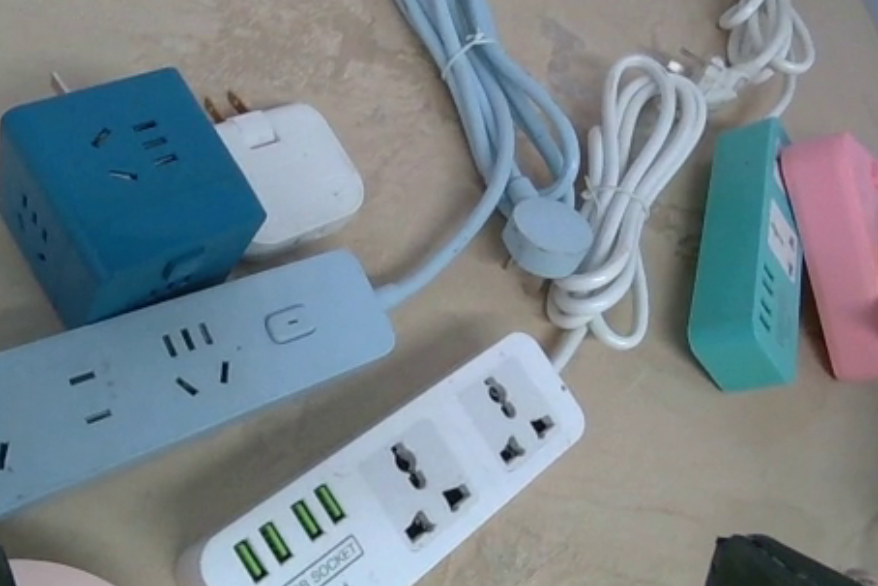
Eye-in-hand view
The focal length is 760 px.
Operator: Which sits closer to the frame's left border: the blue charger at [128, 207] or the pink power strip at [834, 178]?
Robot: the blue charger
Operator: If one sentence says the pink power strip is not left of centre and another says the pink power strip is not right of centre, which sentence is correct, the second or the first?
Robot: the first
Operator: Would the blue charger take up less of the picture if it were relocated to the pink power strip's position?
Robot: yes
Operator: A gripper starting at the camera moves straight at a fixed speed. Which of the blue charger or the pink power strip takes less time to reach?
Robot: the blue charger
